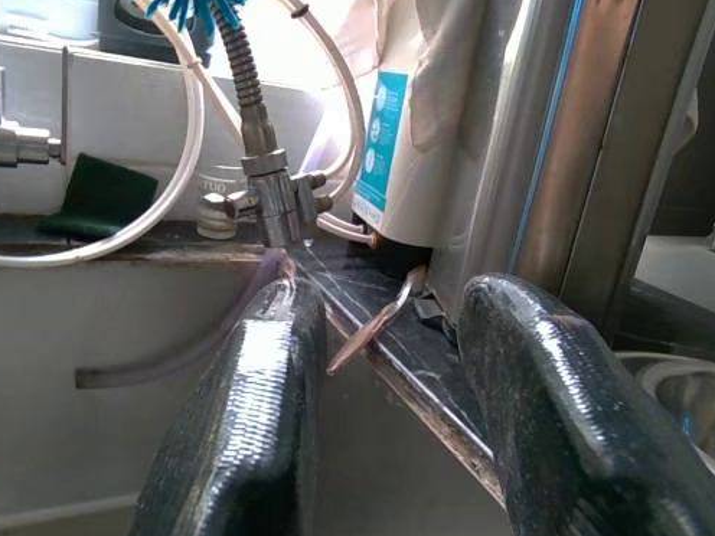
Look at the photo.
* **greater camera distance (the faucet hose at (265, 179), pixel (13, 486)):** pixel (13, 486)
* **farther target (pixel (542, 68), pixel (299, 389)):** pixel (542, 68)
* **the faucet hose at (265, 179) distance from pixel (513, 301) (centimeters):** 24.4
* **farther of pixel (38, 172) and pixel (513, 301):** pixel (38, 172)
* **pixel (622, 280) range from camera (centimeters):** 35.3
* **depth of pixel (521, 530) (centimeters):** 7.6
